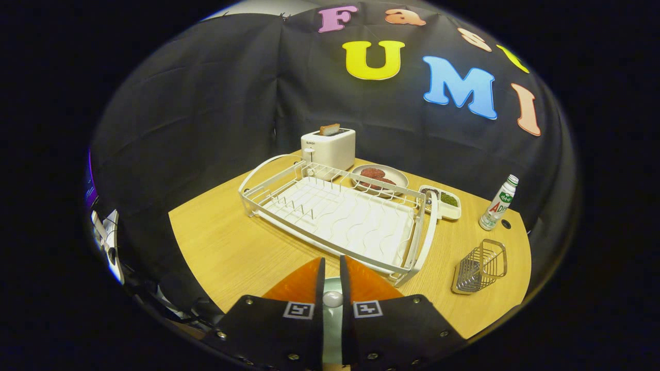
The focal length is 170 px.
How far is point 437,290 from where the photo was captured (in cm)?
21.3

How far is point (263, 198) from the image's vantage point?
448 mm

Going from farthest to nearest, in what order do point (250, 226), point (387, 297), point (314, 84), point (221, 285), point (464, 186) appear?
point (314, 84) → point (464, 186) → point (250, 226) → point (221, 285) → point (387, 297)

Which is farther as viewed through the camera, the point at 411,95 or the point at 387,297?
the point at 411,95

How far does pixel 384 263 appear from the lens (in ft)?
0.706

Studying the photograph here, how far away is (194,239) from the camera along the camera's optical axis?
0.284 m

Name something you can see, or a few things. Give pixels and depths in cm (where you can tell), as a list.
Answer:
- wire basket (480,267)
- pale green plate (332,335)
- spoon (332,298)
- white toaster (330,147): 48.1 cm
- bottle (498,208)
- small divided dish (454,211): 41.5 cm

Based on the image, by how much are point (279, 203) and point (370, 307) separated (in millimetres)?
406

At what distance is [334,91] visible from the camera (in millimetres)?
701

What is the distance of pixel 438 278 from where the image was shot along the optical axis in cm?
23.9

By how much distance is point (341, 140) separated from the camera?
0.523m

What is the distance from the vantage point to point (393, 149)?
73.0 centimetres

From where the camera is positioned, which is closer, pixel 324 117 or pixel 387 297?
pixel 387 297

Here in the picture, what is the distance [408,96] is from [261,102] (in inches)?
30.95

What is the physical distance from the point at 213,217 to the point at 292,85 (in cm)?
88.3

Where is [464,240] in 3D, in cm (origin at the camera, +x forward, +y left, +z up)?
(32.5, -33.5, -14.3)

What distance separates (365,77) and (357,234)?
2.515ft

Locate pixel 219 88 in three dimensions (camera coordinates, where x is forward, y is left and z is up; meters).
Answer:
(0.531, 0.582, 0.598)
